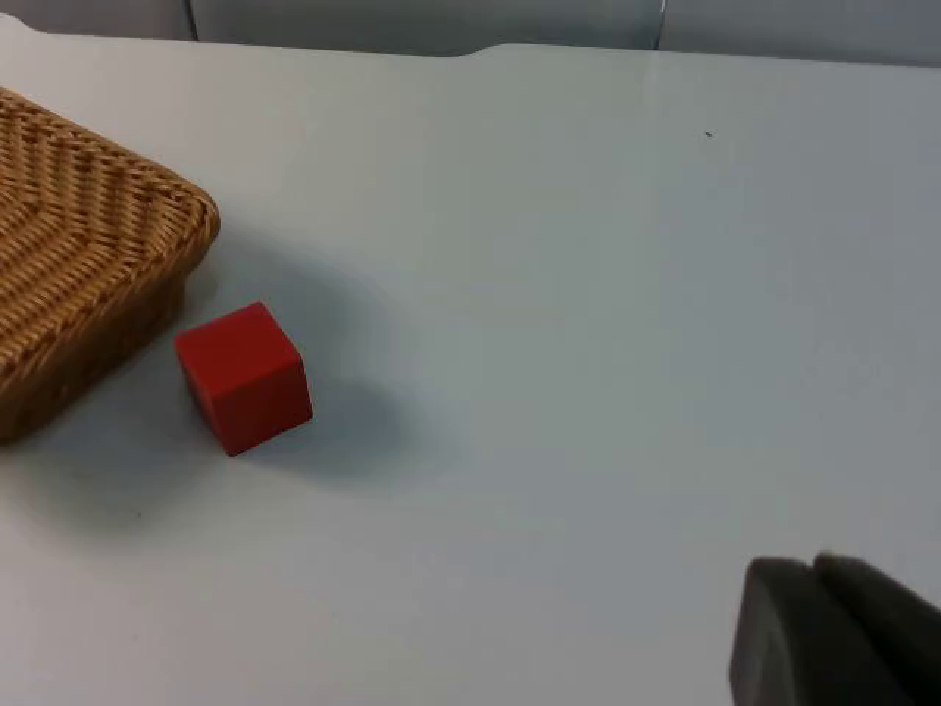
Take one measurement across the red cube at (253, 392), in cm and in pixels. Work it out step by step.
Physical span: about 6.8 cm
Opposite edges: (218, 318), (275, 436)
Span in pixels = sqrt((275 - 218)^2 + (436 - 318)^2) = 131 px
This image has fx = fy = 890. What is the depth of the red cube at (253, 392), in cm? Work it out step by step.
Depth = focal length * physical span / span in pixels = 890 * 6.8 / 131 = 46.2 cm
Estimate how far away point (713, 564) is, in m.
0.431
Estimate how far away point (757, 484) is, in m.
0.461
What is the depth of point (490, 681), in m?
0.392
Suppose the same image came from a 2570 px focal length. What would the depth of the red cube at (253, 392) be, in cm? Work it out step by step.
Depth = focal length * physical span / span in pixels = 2570 * 6.8 / 131 = 133.4 cm
